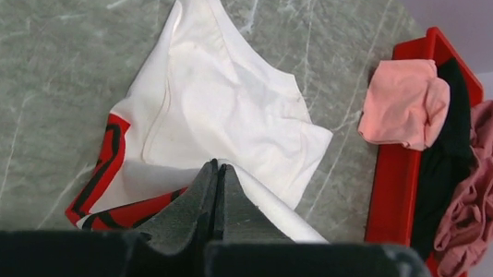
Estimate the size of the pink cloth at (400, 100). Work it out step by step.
Real size ≈ 12.5 cm
Opposite edges: (366, 93), (446, 111)
Size in the image = √((446 - 366)² + (111 - 93)²) = 82 px
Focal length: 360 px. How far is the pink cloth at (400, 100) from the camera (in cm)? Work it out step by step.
Depth = focal length · real size / size in the image = 360 · 12.5 / 82 = 54.9 cm
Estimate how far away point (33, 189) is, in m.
0.29
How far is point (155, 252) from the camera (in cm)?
4.1
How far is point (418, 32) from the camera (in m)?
0.76
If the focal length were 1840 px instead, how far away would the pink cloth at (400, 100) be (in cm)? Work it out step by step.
Depth = focal length · real size / size in the image = 1840 · 12.5 / 82 = 280.5 cm
